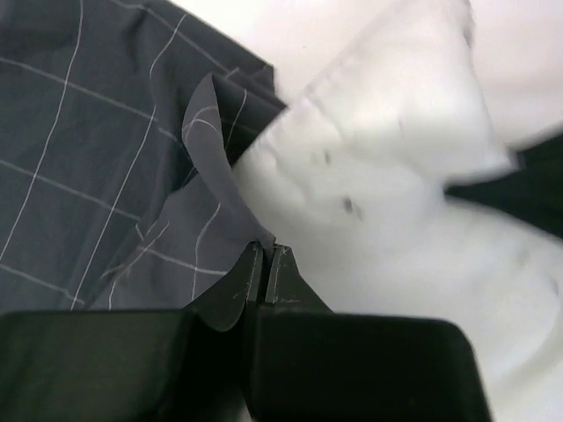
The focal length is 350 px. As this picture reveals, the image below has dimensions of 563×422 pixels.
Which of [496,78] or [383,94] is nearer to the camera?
[383,94]

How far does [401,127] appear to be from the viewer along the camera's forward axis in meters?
0.187

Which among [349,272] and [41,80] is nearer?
[349,272]

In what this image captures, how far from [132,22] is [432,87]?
0.988ft

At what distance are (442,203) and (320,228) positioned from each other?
7.5 cm

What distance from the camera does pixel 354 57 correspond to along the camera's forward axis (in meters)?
0.198

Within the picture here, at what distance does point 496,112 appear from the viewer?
36.8 centimetres

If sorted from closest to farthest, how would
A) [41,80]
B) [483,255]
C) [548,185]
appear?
1. [548,185]
2. [483,255]
3. [41,80]

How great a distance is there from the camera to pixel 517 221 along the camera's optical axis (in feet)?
0.653

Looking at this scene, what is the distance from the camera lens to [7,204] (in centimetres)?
33.1

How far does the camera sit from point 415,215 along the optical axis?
0.204 metres

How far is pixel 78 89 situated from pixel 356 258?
32.0 centimetres

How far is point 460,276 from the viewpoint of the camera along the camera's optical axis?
213 mm

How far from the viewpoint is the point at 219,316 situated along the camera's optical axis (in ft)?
0.243

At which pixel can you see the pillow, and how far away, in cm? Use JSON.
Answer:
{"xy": [378, 176], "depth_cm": 19.8}

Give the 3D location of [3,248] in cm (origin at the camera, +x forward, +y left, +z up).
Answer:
(32.9, 26.8, -3.3)

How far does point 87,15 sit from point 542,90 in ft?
1.567

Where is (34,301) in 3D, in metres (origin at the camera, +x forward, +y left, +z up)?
(0.331, 0.239, -0.085)
